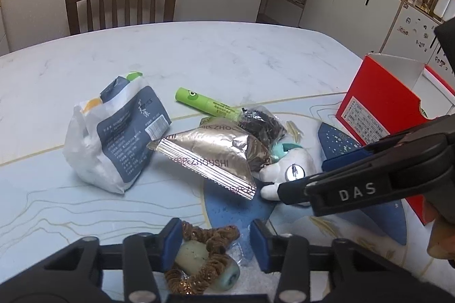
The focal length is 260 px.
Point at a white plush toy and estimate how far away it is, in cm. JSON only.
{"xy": [296, 165], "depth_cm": 22.3}
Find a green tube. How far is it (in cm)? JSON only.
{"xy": [186, 97], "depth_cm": 29.1}
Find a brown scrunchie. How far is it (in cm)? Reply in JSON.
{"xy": [217, 239], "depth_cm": 15.7}
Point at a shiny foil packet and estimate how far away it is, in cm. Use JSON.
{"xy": [217, 149], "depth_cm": 20.8}
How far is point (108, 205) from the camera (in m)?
0.202
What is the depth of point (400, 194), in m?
0.106
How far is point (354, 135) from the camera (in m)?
0.321
